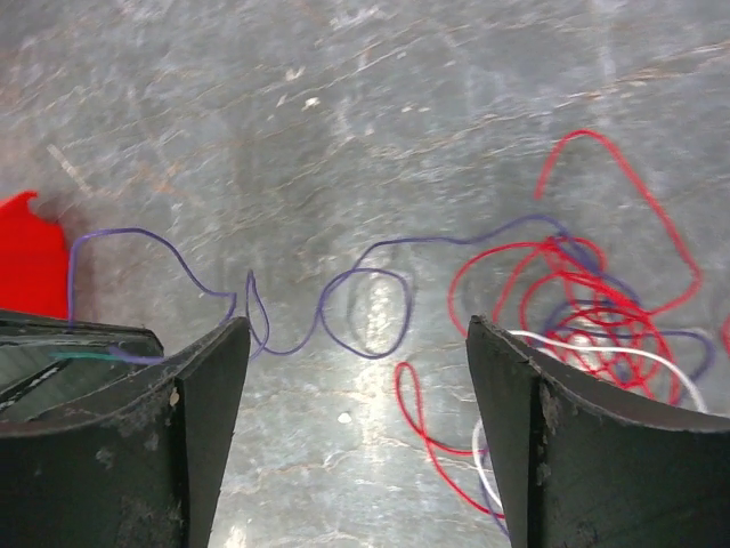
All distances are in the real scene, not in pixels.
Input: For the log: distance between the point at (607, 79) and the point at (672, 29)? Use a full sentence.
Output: The vector from the point at (607, 79) to the point at (672, 29) has a length of 3.4 cm.
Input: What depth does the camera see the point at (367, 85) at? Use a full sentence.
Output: The point at (367, 85) lies at roughly 27.2 cm from the camera.
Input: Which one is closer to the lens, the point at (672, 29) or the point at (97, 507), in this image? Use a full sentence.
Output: Comparing the point at (672, 29) and the point at (97, 507), the smaller distance from the camera belongs to the point at (97, 507).
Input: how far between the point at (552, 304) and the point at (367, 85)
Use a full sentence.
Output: The Euclidean distance from the point at (552, 304) to the point at (367, 85) measures 16.8 cm.
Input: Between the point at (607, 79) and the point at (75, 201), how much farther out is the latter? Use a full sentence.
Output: From the camera, the point at (75, 201) is more distant than the point at (607, 79) by 14.4 cm.
